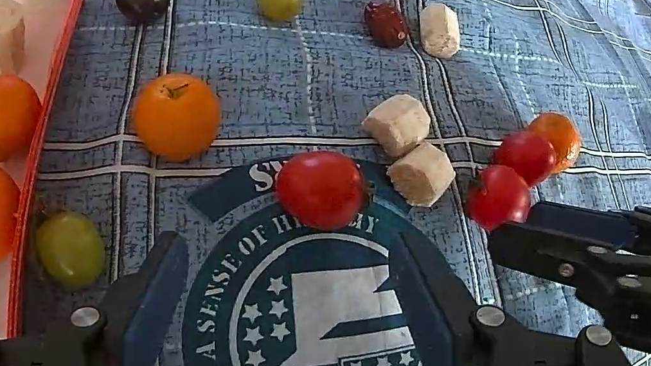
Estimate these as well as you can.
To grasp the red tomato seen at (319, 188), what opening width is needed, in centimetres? Approximately 3.4 centimetres.
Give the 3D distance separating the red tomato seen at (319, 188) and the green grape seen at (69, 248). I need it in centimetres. Looks like 9.4 centimetres.
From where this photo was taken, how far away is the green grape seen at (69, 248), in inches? Its depth is about 4.7 inches.
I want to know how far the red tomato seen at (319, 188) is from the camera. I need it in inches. Maybe 5.7 inches.
